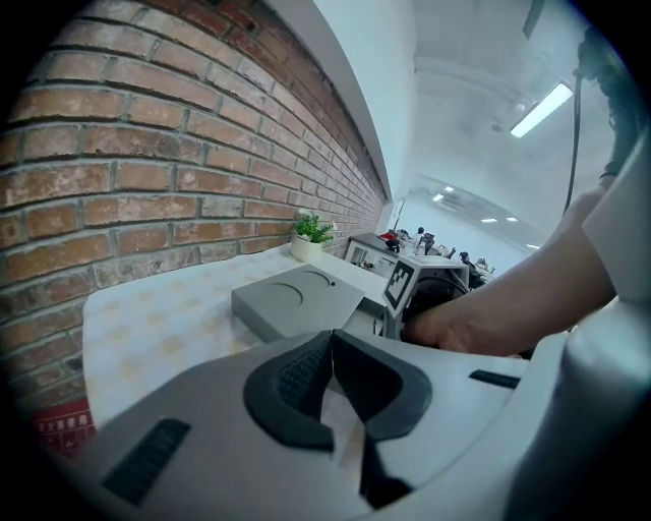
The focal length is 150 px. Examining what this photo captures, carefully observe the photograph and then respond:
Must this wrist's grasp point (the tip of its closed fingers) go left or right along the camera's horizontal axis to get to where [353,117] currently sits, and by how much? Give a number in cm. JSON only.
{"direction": "right", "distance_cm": 11.8}

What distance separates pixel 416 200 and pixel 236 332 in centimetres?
486.6

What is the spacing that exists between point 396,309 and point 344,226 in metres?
1.11

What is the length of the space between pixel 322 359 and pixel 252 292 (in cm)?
21.4

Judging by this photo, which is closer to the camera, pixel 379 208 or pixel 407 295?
pixel 407 295

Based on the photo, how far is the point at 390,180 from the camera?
1.54 m

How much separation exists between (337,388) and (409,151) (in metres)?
2.90

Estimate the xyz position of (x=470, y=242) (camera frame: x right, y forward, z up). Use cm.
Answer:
(400.7, 338.9, 42.9)

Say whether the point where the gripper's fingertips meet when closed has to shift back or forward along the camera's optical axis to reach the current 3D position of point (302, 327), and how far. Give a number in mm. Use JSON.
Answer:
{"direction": "forward", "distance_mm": 113}

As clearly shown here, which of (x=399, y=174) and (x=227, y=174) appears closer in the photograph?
(x=227, y=174)

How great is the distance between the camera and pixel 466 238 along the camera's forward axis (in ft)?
11.23

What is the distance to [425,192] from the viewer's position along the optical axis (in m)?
3.70

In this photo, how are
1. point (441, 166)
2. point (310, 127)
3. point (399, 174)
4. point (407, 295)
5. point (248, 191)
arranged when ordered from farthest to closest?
point (441, 166) → point (399, 174) → point (310, 127) → point (248, 191) → point (407, 295)

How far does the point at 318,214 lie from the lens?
2.592 feet

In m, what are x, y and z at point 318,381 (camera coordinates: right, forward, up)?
(-0.006, 0.085, -0.081)

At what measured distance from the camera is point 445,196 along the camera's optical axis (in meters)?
3.46

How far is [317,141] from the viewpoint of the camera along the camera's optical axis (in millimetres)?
538

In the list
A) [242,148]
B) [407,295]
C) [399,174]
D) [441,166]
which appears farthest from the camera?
[441,166]

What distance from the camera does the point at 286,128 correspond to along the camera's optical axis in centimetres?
38.8

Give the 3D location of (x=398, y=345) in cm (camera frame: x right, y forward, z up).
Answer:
(4.3, 8.1, -5.3)

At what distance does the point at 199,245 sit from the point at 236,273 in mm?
117

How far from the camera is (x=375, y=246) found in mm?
1383

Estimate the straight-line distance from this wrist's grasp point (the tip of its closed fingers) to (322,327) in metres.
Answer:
0.14

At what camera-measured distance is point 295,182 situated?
0.54 m

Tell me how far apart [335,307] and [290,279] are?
0.393 ft

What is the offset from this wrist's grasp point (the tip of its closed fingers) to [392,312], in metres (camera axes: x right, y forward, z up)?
(0.071, 0.063, -0.014)

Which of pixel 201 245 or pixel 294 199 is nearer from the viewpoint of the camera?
pixel 201 245
